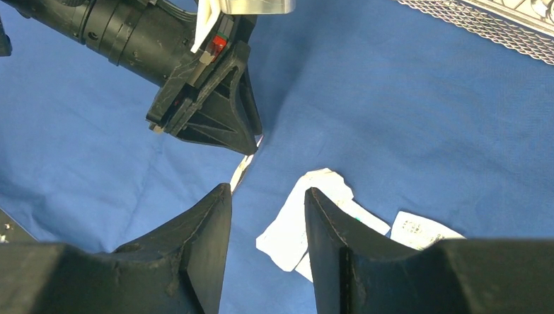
Which has more distance from the camera: point [198, 74] or point [511, 144]?
Answer: Point [511, 144]
Say the depth of point [419, 124].
Answer: 26.9 cm
is point [459, 1] further away than 14 cm from cam
Write 1 for yes and 0 for no.
Answer: 1
